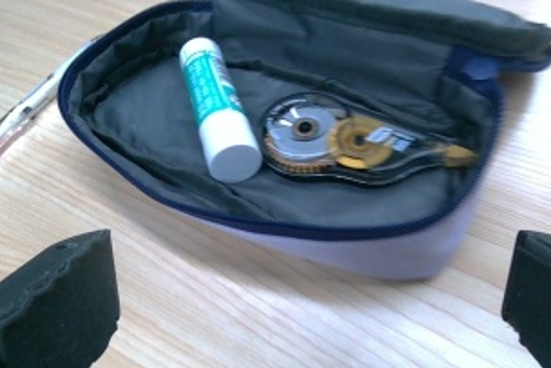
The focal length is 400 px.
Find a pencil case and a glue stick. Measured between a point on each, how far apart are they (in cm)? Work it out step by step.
Pencil case: at (406, 58), depth ≈ 19.3 cm
Glue stick: at (232, 154), depth ≈ 18.4 cm
Difference across the image ≈ 9.8 cm
Depth difference = 19.3 - 18.4 = 0.9 cm
Straight-line distance = √(difference across the image² + depth difference²) = √(9.8² + 0.9²) = 9.8 cm
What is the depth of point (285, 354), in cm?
15.7
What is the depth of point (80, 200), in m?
0.22
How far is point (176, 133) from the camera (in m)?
0.22
